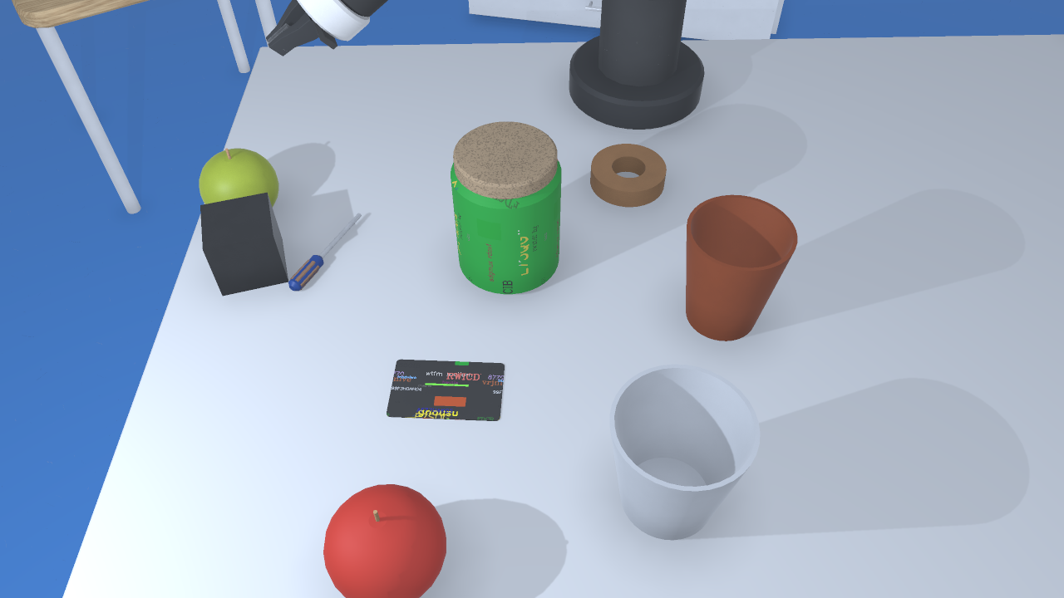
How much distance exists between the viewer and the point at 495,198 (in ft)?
2.033

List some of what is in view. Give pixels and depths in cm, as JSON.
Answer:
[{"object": "screwdriver", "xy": [317, 261], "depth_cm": 71.4}, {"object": "jar", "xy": [507, 206], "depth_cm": 62.2}]

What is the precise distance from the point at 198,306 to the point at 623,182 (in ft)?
1.284

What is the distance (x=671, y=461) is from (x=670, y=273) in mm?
189

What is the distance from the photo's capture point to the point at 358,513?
0.494 meters

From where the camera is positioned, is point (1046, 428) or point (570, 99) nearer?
point (1046, 428)

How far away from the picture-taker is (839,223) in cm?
75.9

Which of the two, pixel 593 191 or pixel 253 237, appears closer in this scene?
pixel 253 237

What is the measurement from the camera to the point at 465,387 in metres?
0.637

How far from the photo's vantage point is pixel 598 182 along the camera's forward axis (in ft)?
2.537

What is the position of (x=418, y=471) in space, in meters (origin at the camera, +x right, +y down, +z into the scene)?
(-0.081, 0.123, 0.590)

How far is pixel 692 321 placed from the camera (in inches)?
26.44

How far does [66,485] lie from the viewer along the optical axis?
1.321 metres

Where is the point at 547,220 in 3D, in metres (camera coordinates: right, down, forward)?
(0.012, -0.062, 0.651)

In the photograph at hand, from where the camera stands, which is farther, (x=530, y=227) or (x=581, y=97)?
(x=581, y=97)

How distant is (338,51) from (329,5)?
0.227m

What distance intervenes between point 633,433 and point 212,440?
0.308 m

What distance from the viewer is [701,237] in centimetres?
65.5
